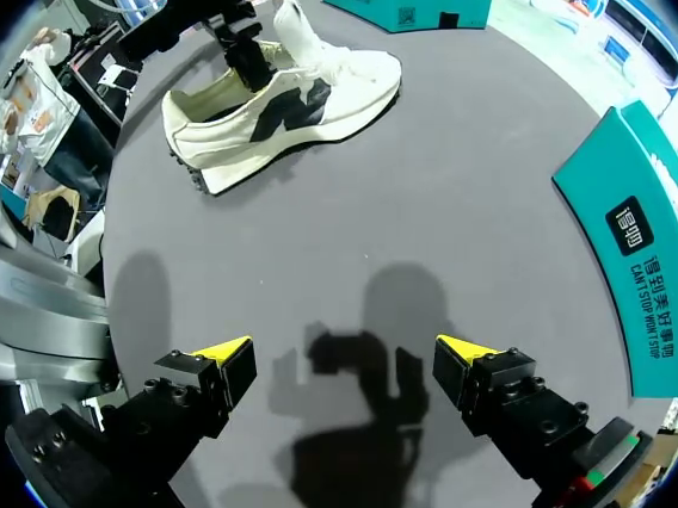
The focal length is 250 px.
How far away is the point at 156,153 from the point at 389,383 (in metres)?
0.454

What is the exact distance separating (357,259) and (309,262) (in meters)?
0.043

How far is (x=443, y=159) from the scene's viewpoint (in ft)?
0.814

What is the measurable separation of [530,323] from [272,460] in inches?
11.01

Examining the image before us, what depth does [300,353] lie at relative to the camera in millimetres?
206

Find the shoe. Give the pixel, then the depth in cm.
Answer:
(279, 101), 20.6 cm

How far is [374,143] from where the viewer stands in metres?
0.263

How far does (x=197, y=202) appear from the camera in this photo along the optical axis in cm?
26.7

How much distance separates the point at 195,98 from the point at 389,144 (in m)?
0.224

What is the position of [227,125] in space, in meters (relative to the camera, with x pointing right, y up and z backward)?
(-0.105, 0.119, -0.198)

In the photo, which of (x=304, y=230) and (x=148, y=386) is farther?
(x=304, y=230)

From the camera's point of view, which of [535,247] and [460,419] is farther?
[535,247]

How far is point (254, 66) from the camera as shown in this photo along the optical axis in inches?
7.69

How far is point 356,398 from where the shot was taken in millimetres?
189

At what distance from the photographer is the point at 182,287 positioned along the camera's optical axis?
9.31 inches

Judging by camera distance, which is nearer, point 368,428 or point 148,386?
point 148,386

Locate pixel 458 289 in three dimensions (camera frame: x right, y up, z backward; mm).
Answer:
(107, -32, -207)

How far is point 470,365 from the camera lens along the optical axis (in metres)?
0.080
